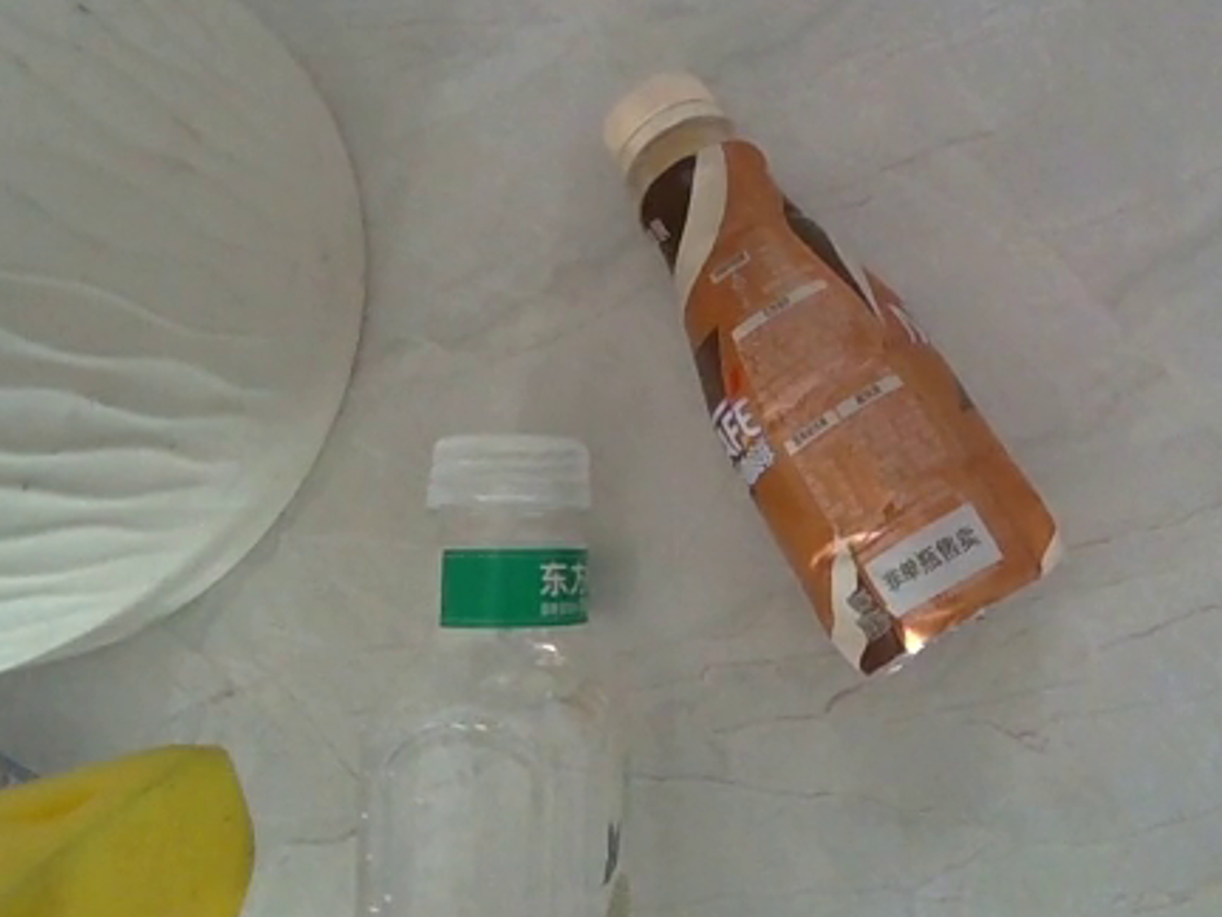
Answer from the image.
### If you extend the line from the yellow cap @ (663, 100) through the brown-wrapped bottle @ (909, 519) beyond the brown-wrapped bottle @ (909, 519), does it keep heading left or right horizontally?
Right

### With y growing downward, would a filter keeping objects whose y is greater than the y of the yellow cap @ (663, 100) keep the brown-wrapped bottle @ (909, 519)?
Yes

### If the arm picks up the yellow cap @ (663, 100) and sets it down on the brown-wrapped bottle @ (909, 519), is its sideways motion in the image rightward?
Yes

